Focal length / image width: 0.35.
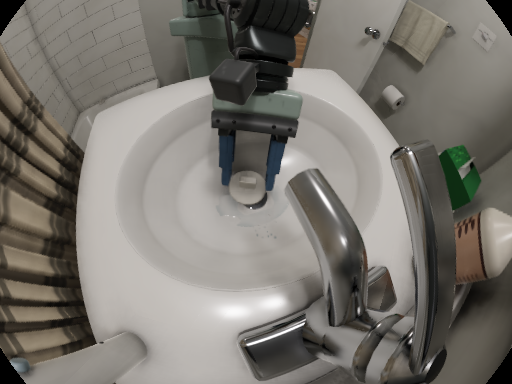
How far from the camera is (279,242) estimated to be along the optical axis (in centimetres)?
23.9

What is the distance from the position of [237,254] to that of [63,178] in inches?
10.07

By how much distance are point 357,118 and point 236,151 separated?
0.204m

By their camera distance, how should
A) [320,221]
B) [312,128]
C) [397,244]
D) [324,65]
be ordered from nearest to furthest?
1. [320,221]
2. [397,244]
3. [312,128]
4. [324,65]

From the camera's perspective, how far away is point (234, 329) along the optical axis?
11.4cm

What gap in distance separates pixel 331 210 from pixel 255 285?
0.097m

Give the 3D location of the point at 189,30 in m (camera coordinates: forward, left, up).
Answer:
(0.492, 0.272, 0.661)

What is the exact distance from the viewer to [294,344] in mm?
97

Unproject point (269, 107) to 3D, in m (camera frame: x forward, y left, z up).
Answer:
(0.171, -0.014, 0.087)

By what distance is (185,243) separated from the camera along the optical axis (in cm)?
20.5

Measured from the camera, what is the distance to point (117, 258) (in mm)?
125

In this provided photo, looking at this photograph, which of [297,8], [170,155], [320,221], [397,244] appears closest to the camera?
[320,221]

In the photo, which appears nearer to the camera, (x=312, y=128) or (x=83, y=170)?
(x=83, y=170)

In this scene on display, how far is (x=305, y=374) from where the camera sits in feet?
0.316

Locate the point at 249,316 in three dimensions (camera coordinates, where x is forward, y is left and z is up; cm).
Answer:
(12.0, 0.5, -9.9)

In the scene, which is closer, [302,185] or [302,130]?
[302,185]

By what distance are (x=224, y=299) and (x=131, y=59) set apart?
1.419 m

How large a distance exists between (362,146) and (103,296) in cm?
36.4

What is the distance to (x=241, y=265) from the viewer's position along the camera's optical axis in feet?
0.632

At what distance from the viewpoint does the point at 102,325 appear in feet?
0.306

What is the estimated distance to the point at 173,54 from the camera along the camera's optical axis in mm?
892

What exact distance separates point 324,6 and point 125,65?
145.5cm

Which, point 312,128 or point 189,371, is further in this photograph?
point 312,128
